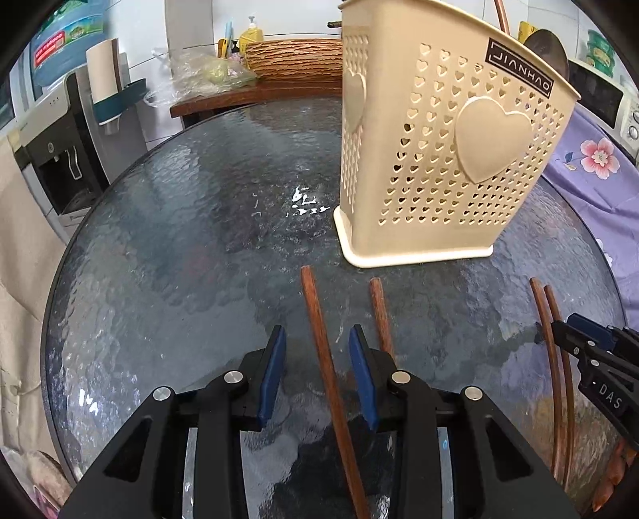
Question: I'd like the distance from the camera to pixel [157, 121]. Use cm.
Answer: 56.7 cm

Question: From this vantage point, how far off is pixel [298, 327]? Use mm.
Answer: 136 mm

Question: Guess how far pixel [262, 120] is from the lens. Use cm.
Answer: 34.1 cm

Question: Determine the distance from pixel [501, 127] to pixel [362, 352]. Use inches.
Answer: 4.9 in

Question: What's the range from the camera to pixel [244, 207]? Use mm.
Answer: 199 mm

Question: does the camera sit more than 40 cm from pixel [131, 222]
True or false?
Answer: False

